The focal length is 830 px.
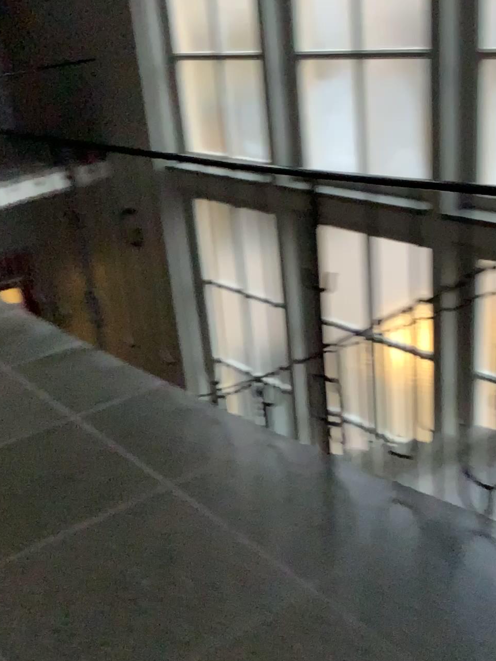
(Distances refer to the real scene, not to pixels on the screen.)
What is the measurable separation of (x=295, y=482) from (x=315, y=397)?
10.8 inches

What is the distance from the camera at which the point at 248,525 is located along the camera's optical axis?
2318 millimetres

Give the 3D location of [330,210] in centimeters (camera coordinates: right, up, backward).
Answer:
(24, 34, -237)

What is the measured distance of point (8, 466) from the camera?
9.02 feet

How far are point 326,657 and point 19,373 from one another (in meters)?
2.07

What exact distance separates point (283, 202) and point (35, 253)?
2084 mm

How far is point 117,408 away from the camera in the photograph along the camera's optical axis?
10.1 ft

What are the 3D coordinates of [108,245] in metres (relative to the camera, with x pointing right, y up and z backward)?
(-0.56, 0.34, -3.38)

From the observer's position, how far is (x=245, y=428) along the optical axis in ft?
9.36

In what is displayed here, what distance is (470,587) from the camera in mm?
1979

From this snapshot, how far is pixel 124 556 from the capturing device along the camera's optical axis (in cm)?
223

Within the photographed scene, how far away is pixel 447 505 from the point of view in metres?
2.34

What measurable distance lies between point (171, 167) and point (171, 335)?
64 centimetres

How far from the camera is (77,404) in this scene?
124 inches

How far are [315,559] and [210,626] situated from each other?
34cm

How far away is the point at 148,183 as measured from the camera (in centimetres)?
299

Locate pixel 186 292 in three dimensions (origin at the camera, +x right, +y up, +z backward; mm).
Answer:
(-214, 134, -2908)
